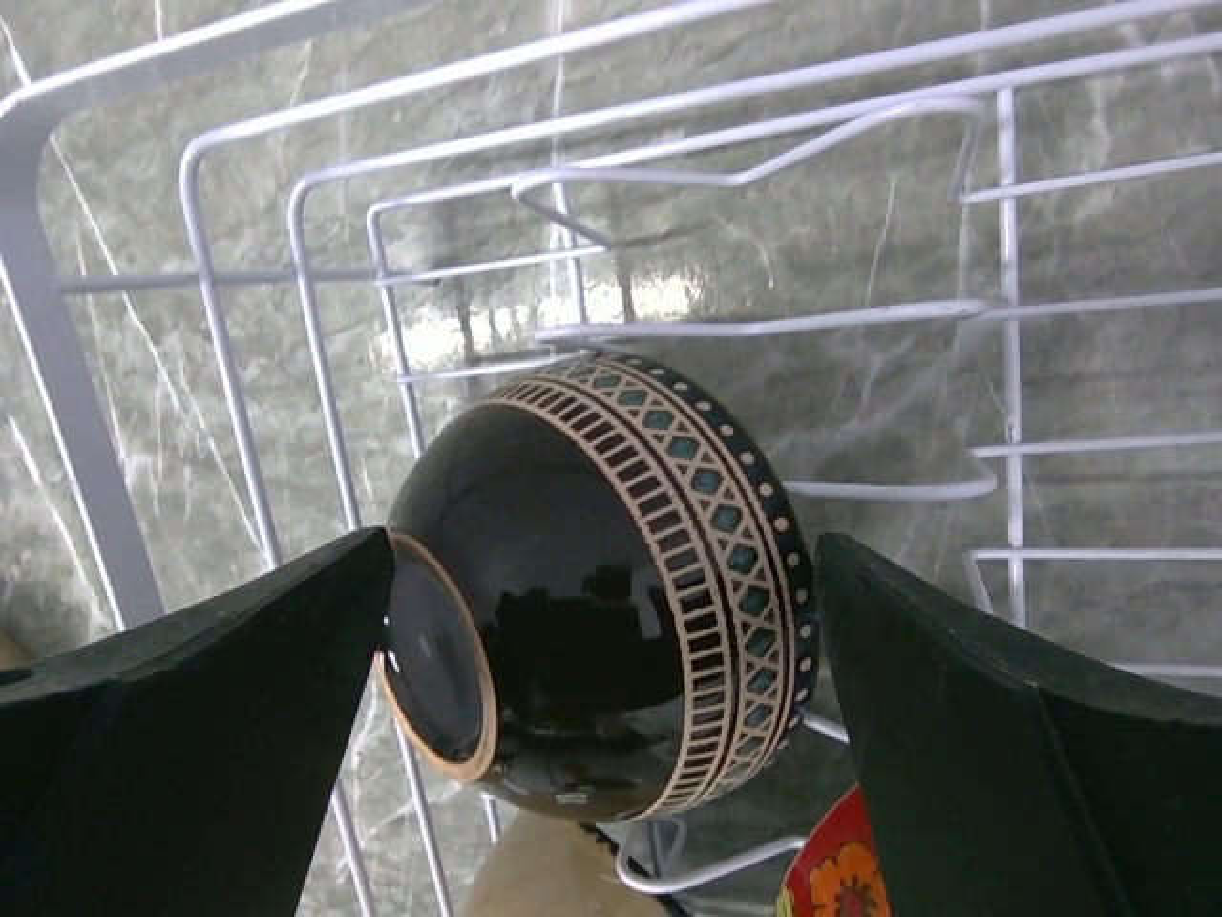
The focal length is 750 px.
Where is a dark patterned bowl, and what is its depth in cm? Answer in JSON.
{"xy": [600, 658], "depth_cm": 13.6}
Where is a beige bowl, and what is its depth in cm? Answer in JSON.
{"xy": [548, 868], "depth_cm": 18.7}
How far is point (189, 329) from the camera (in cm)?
28.2
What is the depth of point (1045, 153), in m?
0.18
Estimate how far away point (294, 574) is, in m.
0.12
